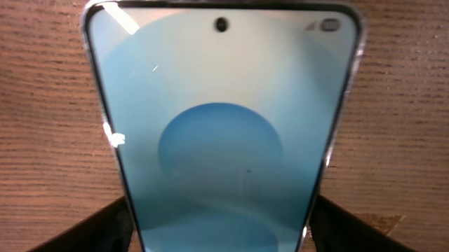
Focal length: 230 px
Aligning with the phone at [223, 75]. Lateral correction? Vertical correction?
0.1 centimeters to the right, 5.7 centimeters up.
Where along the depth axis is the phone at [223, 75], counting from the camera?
6.3 centimeters.
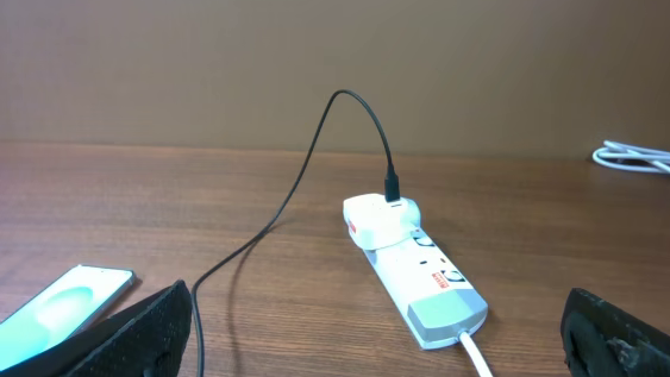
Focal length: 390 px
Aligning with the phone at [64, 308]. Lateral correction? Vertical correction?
26.6 centimeters to the left, 17.5 centimeters down.
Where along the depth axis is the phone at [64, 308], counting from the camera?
32.5 centimeters.
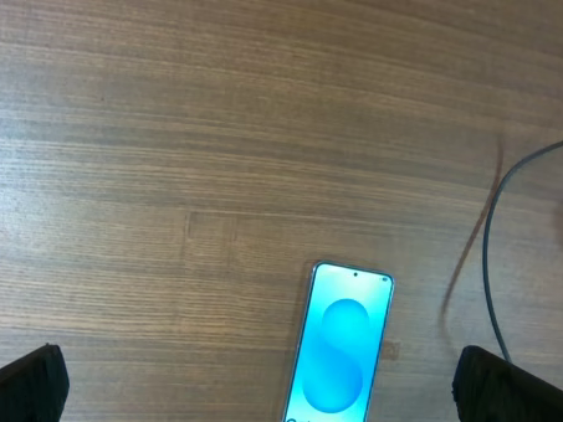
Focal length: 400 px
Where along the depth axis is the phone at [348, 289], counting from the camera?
32.8 centimeters.
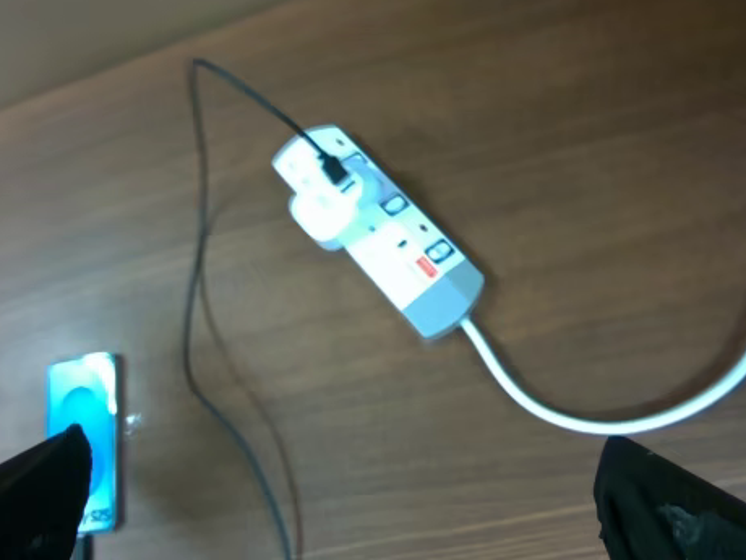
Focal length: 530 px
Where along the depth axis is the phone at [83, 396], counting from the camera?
45.8 centimeters.
